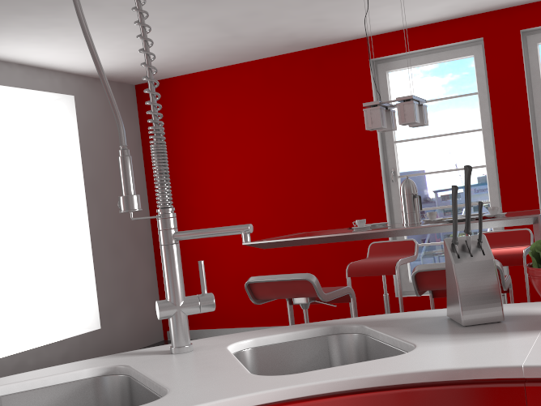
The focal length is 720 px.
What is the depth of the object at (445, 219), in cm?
412.1
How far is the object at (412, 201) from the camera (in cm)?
420.8
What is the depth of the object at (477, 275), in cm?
154.0
